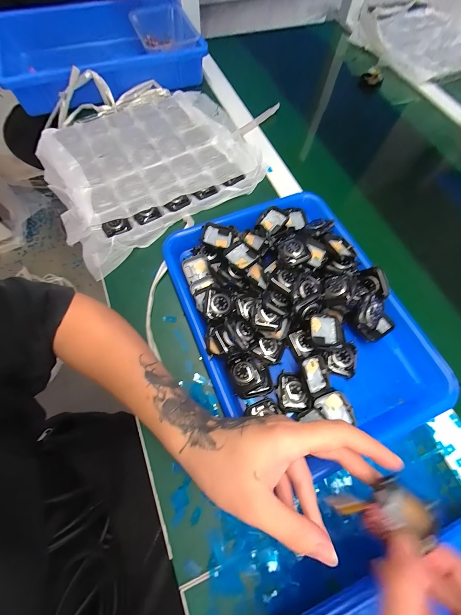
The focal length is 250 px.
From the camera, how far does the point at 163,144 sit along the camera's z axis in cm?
43.8

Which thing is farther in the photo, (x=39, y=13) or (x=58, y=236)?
(x=58, y=236)

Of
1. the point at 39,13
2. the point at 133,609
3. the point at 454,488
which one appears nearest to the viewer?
the point at 454,488

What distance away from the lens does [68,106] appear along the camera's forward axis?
49.3 cm

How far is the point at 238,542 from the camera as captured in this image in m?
0.244

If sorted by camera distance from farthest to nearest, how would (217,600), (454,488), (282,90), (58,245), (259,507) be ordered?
(58,245) > (282,90) > (454,488) > (217,600) > (259,507)

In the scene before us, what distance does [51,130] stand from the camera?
0.447m

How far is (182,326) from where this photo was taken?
0.328 metres

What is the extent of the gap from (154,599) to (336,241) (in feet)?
1.751

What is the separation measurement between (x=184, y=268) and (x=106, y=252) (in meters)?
0.118

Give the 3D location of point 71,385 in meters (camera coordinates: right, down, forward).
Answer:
(-0.644, 0.318, 1.018)

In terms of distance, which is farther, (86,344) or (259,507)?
(86,344)

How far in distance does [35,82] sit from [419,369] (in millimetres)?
767

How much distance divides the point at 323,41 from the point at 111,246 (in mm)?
879

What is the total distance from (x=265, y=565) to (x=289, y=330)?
0.761 feet

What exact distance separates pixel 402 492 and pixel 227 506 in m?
0.126

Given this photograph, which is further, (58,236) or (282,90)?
(58,236)

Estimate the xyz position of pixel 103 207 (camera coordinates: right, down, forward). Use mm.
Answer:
(-191, -151, 378)

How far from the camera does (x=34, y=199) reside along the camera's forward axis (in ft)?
4.560

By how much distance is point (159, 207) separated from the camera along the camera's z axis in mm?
387

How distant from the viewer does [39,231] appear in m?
1.262

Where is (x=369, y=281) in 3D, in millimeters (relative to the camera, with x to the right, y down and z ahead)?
(178, -33, 321)

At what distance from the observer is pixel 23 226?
1.249 m
